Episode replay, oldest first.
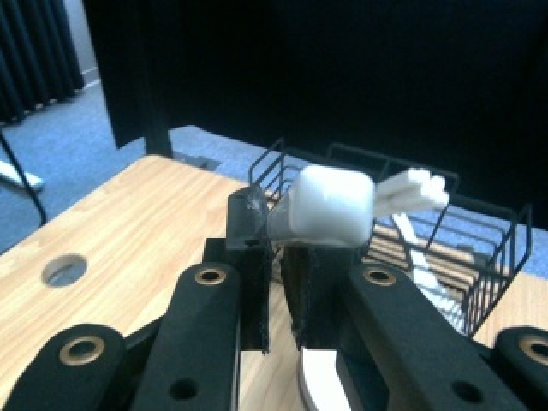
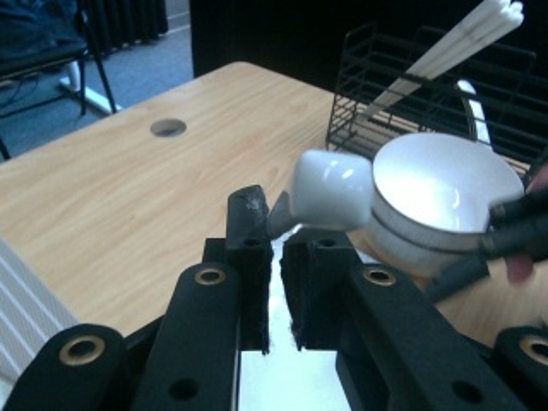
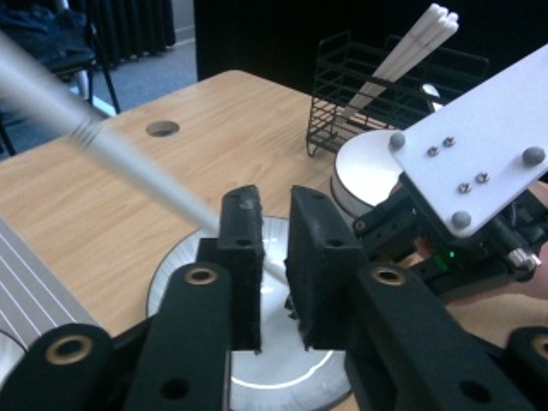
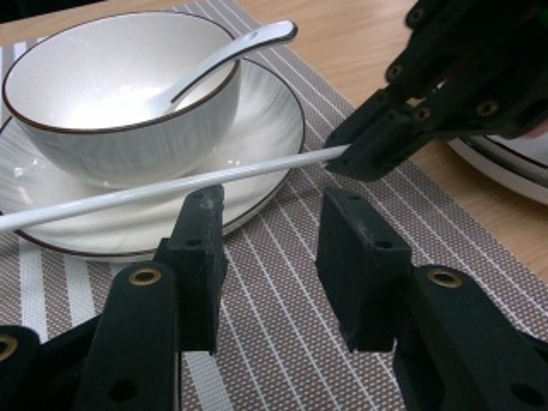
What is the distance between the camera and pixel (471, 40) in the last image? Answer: about 14.7 cm
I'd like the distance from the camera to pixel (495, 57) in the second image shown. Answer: about 110.2 cm
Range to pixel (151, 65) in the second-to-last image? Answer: about 229.8 cm
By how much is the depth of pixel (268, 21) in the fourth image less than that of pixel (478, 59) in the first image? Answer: 63.5 cm
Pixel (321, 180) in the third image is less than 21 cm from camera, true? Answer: no
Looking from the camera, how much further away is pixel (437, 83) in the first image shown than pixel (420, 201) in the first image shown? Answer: about 86.3 cm
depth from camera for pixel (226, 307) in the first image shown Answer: about 6.5 cm
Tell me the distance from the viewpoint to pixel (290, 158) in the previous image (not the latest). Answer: about 50.4 cm
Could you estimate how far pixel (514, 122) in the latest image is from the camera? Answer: about 13.3 cm
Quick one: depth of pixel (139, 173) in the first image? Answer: about 55.6 cm
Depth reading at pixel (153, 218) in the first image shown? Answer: about 47.9 cm
